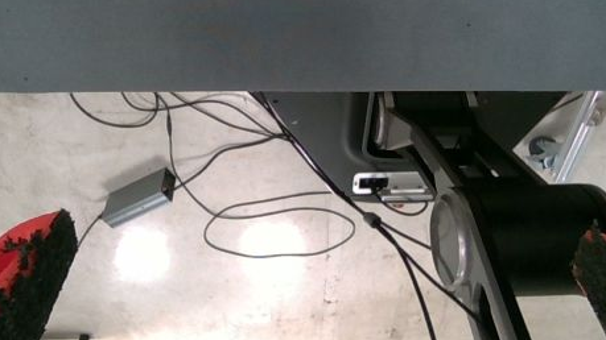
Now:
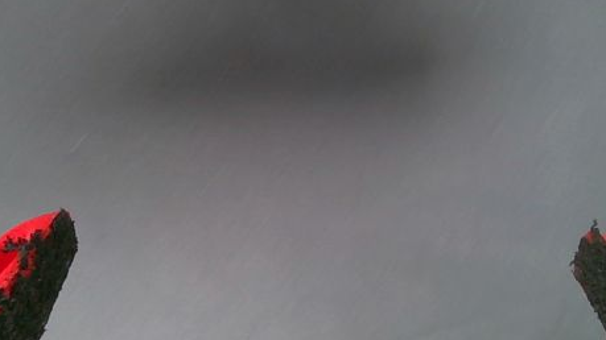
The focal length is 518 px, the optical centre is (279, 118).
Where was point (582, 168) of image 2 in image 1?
out of view
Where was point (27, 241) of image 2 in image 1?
on the gripper
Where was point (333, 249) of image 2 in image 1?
out of view
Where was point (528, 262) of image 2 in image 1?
out of view
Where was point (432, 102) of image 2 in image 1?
out of view
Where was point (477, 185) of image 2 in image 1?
out of view
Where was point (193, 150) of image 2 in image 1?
out of view
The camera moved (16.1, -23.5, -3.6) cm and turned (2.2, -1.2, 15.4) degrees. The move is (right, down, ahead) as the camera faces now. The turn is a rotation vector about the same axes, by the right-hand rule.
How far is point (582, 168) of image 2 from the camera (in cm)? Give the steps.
Match in image 1: out of view, so can't triangulate
Depth by eye ≈ 22.4 cm
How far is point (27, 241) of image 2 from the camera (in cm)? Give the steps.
Match in image 1: it moves with the camera, so can't triangulate
Depth by eye ≈ 8.2 cm
